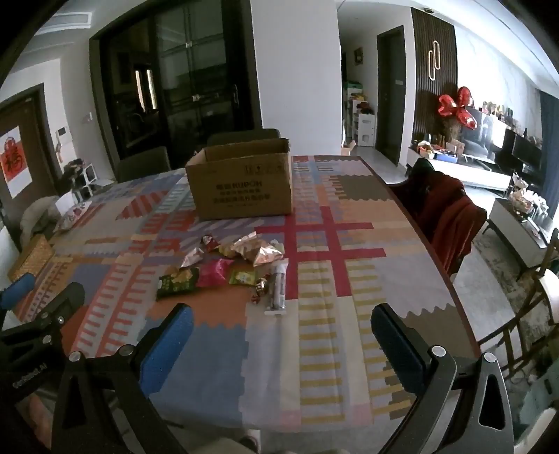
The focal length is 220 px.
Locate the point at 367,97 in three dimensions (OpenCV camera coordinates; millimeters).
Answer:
(1520, -2578, 3052)

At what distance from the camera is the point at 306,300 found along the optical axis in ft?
1.063

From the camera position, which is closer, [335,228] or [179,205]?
[335,228]

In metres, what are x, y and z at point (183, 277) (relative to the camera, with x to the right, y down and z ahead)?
(-0.177, 0.066, 0.351)

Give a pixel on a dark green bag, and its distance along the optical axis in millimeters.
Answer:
(176, 281), 346 millimeters

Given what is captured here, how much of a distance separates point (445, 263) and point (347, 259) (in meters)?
0.273

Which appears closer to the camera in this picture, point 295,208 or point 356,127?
point 295,208

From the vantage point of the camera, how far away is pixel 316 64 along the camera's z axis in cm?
111.7

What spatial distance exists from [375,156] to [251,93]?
242.8cm

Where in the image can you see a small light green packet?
(244, 278)

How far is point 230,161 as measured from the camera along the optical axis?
1.348 feet

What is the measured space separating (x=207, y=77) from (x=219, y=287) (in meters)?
1.685

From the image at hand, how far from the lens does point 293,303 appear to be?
32.2 centimetres

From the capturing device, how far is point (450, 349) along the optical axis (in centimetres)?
21.8

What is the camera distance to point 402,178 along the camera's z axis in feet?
7.643

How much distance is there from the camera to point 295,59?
109.8 centimetres

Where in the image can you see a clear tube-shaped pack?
(278, 286)

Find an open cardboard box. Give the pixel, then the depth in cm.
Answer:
[241, 178], 43.7 cm

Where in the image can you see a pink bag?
[214, 272]

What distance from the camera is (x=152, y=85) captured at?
1.209 metres

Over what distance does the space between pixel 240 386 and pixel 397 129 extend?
340.4cm

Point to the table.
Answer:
(349, 279)

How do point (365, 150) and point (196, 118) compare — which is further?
point (365, 150)
